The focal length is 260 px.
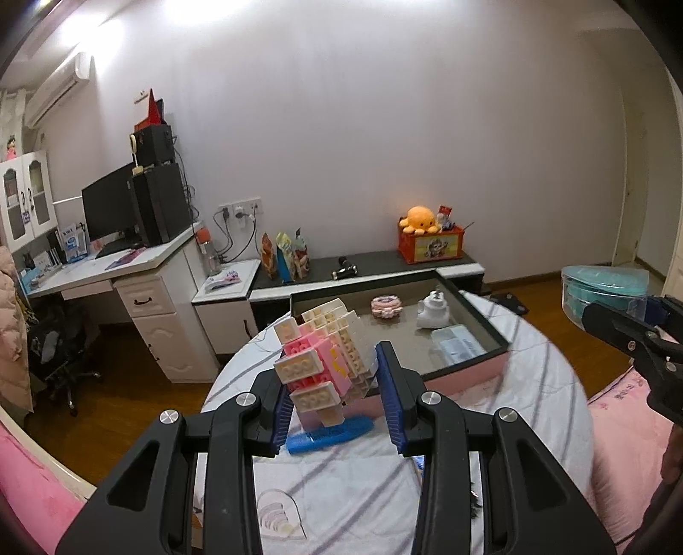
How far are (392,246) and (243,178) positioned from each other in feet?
2.526

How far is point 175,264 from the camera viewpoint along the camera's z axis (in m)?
0.884

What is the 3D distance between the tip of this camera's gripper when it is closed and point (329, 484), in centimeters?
15.4

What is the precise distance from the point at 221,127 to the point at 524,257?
1.816 metres

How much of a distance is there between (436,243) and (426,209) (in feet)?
0.508

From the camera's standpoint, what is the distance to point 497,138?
3.229 feet

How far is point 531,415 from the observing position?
0.201 metres

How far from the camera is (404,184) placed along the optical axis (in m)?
1.109

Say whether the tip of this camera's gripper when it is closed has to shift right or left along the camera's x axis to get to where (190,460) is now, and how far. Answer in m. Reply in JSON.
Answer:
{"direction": "left", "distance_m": 0.046}

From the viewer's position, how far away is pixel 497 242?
1.278 m

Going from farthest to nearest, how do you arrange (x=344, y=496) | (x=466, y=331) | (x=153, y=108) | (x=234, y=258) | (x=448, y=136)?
(x=234, y=258), (x=448, y=136), (x=153, y=108), (x=466, y=331), (x=344, y=496)

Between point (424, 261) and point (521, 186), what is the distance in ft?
2.476

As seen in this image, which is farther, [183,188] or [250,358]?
[183,188]

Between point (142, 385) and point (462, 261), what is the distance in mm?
1709

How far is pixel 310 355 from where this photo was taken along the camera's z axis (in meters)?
0.082

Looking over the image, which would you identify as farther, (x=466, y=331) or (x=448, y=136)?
(x=448, y=136)

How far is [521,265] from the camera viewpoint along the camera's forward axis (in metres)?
1.362

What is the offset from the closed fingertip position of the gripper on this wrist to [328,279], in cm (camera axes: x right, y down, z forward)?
(-3.4, -4.5, 95.6)

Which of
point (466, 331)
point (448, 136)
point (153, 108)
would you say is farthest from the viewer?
point (448, 136)

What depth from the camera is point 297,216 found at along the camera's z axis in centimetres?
116.4

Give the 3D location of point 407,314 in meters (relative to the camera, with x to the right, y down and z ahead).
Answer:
(0.109, 0.049, 0.392)

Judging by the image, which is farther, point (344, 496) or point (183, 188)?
point (183, 188)

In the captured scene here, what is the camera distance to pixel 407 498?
162 mm

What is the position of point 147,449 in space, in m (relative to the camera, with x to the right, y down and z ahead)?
(-0.054, 0.048, 0.049)

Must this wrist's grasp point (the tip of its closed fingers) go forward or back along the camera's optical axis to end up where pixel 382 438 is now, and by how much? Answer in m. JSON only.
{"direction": "forward", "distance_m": 0.092}

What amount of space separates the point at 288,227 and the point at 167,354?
0.802 meters

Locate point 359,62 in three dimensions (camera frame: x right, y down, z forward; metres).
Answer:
(0.101, -0.946, 0.838)
